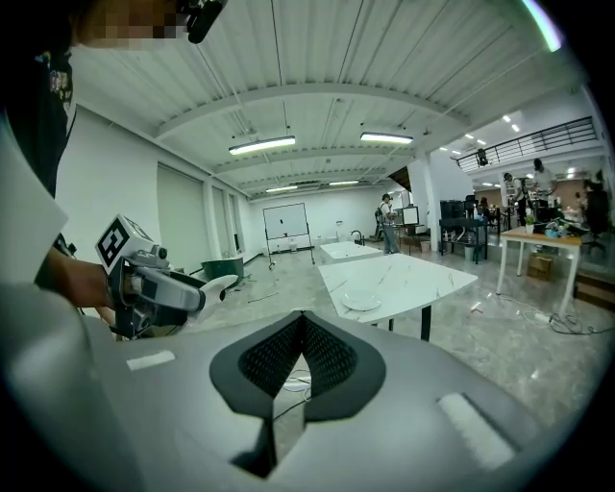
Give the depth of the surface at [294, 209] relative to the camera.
4.2 m
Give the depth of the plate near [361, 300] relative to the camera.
0.5 m
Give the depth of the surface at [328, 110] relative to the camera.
2.0 m
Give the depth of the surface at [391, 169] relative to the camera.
4.7 m
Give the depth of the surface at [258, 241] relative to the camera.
5.2 m
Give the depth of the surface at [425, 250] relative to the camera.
3.4 m
